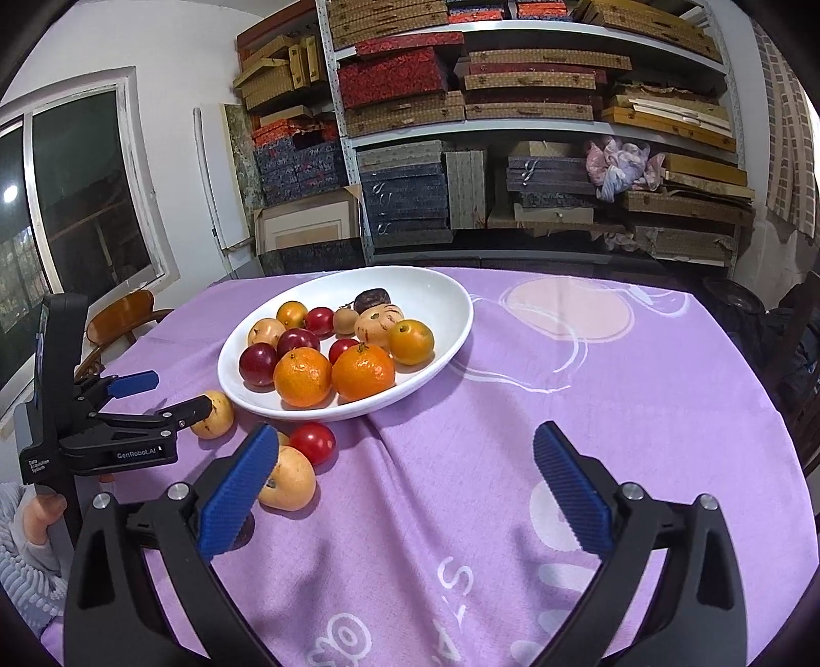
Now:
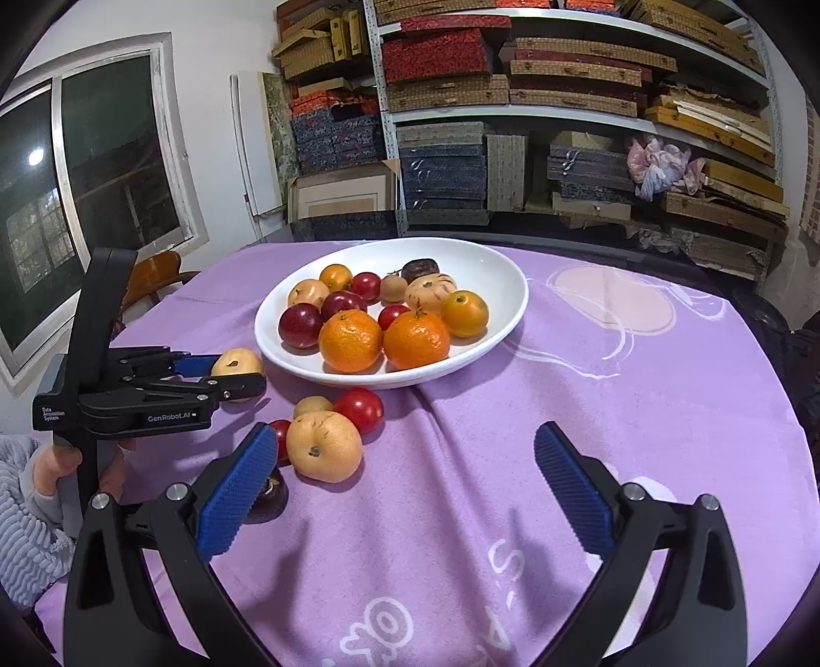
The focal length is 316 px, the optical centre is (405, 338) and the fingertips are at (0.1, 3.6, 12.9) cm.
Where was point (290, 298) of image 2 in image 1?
[249, 338]
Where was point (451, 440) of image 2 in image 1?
[399, 465]
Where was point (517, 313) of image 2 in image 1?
[461, 336]
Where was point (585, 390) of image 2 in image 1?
[532, 407]
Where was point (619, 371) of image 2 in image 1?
[571, 382]
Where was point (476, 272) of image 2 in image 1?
[423, 298]
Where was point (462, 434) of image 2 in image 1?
[408, 460]
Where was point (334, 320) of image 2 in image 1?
[285, 359]
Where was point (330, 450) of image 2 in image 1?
[284, 482]
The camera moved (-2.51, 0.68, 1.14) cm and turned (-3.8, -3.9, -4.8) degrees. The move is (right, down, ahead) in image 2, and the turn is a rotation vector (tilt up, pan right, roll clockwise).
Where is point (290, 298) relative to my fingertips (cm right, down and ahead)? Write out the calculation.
Match in image 1: (249, 338)
Lens distortion: too large to triangulate
Depth ≈ 29.8 cm
Right of the camera ≈ -11.4 cm
Down from the camera ≈ -4.0 cm
Offset = (right, down, depth) - fingertips = (-11.4, -4.0, 29.8) - (0.1, 3.6, 12.9) = (-11.5, -7.6, 16.9) cm
Between the fingers? no
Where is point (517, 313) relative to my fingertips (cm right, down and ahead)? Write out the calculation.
Match in image 1: (461, 336)
Lens distortion: too large to triangulate
Depth ≈ 22.5 cm
Right of the camera ≈ 8.4 cm
Down from the camera ≈ -1.9 cm
Offset = (right, down, depth) - fingertips = (8.4, -1.9, 22.5) - (0.1, 3.6, 12.9) = (8.3, -5.5, 9.6) cm
Between the fingers? no
